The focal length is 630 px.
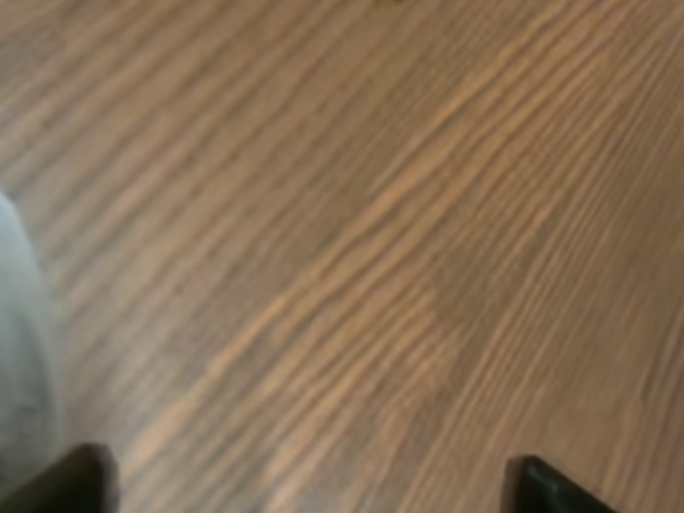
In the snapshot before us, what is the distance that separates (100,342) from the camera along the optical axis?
18.8 cm

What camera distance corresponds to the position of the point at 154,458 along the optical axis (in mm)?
190

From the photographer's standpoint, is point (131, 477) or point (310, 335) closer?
point (131, 477)

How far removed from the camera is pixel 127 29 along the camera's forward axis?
21.1cm

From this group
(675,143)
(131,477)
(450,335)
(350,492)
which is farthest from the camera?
(675,143)

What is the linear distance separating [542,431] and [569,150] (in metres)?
0.137

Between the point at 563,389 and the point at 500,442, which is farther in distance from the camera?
the point at 563,389

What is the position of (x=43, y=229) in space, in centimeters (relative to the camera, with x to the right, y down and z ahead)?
(-9.1, -0.8, 18.6)

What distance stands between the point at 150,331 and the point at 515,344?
0.512 feet

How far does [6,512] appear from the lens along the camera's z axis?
0.068 metres

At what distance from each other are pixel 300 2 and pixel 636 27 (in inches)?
8.67

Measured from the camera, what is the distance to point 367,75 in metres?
0.259

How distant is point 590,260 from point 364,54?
14.8 cm

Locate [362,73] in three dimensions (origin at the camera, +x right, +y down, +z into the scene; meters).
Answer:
(0.008, -0.075, 0.258)

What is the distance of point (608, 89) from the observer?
338mm

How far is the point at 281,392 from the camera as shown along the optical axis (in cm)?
21.5

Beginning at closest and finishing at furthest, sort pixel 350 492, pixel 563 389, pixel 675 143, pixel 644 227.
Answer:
pixel 350 492
pixel 563 389
pixel 644 227
pixel 675 143

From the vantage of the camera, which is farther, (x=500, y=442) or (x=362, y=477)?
(x=500, y=442)

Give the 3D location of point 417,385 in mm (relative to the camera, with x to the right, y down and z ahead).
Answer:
(29, 50, 243)

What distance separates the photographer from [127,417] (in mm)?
188

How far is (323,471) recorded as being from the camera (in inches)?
8.55

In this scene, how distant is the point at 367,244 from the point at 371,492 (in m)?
0.091

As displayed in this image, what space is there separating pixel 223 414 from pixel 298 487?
0.121ft
